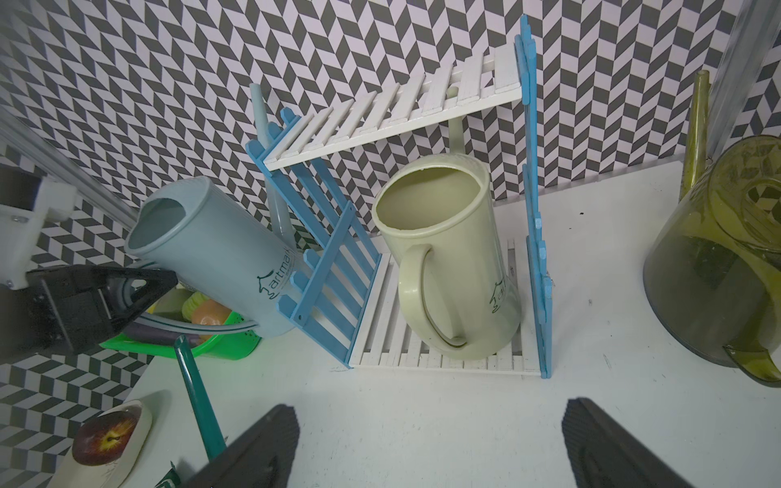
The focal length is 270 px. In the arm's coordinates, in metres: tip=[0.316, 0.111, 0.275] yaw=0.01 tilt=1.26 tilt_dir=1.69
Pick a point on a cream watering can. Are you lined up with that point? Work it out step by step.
Cream watering can: pixel (448, 261)
Spot straight below the gripper: below the image
Error right in the image ≈ 0.010 m
Error up in the image ≈ 0.130 m
Image right, in the arm's axes = (cos(yaw), sin(yaw)) = (cos(0.01), sin(0.01)) = (1.000, 0.010)
Image up, in the arm's axes = (-sin(yaw), cos(yaw)) = (-0.010, 1.000)
Move = error right · image right + error up · image up = 0.010 · (1.000, 0.010) + 0.130 · (-0.010, 1.000) = (0.009, 0.130) m
Target = tip + move = (0.316, 0.111) + (0.009, 0.130) = (0.325, 0.241) m
Length of the move = √(0.009² + 0.130²) = 0.130 m
Lined up (within 0.02 m)? 0.130 ≥ 0.02, so no
